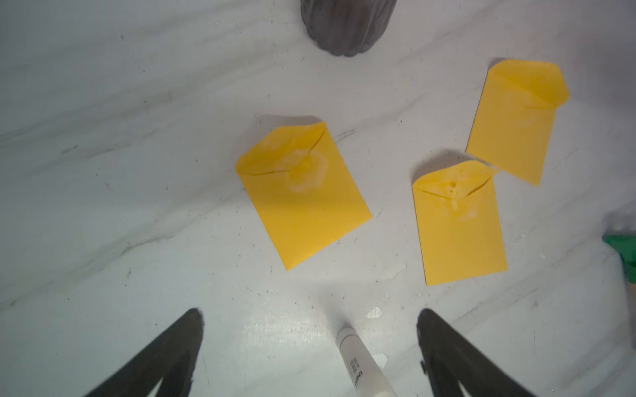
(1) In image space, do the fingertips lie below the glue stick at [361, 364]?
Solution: No.
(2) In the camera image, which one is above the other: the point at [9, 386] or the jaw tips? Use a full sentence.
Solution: The jaw tips appear above the point at [9, 386] in the camera image.
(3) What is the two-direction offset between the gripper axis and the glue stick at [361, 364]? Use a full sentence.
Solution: The in-plane displacement from the gripper axis to the glue stick at [361, 364] amounts to 4.0 centimeters right and 11.2 centimeters down.
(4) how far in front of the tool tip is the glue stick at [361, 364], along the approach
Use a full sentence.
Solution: Projected onto the approach axis, the distance from the fingertips to the glue stick at [361, 364] comes to 4.4 centimeters.
